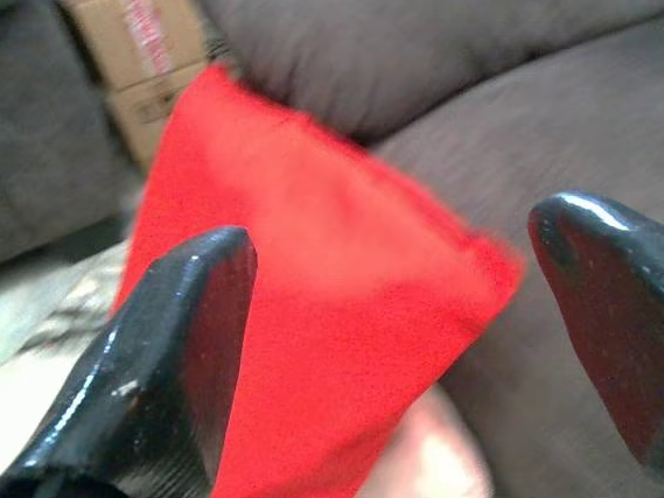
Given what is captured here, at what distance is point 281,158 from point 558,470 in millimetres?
244

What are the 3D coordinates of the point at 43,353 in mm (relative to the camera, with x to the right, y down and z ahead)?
(-504, 184, 838)

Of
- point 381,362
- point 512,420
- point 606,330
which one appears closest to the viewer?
point 606,330

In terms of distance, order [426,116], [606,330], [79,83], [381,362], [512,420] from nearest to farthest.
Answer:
[606,330] < [381,362] < [512,420] < [426,116] < [79,83]

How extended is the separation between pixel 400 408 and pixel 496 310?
73 mm

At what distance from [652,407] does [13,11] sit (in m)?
1.022

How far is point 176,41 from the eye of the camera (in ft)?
3.384

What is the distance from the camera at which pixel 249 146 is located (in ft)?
1.062

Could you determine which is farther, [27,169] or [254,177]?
[27,169]

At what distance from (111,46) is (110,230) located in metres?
0.375

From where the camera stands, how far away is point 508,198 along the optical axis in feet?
0.904

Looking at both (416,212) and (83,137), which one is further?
(83,137)

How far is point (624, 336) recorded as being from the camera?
7.3 cm

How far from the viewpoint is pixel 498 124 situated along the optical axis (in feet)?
1.065

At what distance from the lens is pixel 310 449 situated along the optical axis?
0.793ft

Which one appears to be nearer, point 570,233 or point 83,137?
point 570,233

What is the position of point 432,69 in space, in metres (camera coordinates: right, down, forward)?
(0.077, -0.138, 0.361)

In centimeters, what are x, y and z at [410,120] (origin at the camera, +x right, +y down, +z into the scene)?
(6.2, -10.2, 37.2)

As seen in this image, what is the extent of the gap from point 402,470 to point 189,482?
262 millimetres

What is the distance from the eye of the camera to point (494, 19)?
37.5 centimetres

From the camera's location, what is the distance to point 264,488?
0.258 meters

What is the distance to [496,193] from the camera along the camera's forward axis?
0.281 m

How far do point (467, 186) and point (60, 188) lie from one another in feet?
2.743
